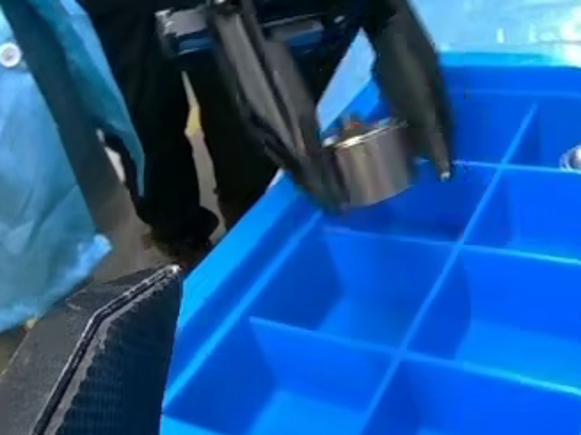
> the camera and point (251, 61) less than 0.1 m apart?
nope
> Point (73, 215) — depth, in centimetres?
63.3 cm
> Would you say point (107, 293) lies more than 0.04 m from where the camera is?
yep
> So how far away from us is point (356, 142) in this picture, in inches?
8.4 in
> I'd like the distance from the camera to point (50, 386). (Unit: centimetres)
6.8 cm
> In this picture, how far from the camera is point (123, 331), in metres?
0.080 m
